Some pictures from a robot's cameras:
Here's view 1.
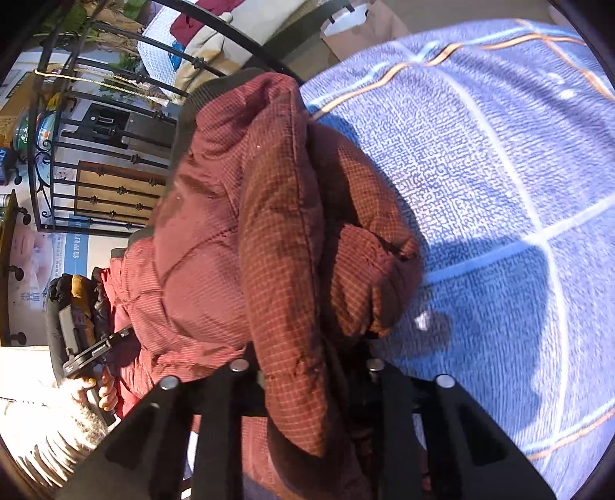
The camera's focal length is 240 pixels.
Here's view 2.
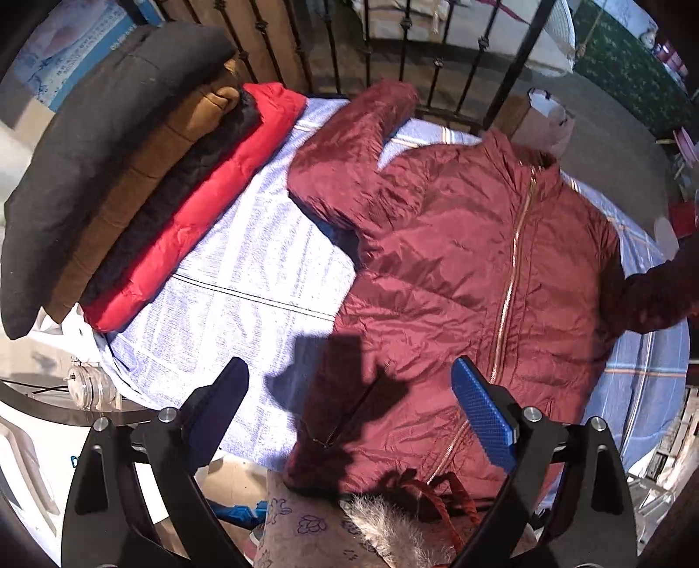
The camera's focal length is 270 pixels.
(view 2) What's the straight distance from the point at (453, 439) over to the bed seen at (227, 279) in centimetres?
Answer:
39.5 centimetres
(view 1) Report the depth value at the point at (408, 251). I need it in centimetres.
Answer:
8.9 centimetres
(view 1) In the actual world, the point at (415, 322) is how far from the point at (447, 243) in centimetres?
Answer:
4.1 centimetres
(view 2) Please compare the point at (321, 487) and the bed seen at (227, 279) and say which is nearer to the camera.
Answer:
the point at (321, 487)
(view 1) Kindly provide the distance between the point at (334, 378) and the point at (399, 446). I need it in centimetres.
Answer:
3.2 centimetres
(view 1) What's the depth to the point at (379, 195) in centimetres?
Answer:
9.3 centimetres
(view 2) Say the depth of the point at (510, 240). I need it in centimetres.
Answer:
34.6 centimetres
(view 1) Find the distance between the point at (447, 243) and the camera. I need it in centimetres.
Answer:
9.9 centimetres
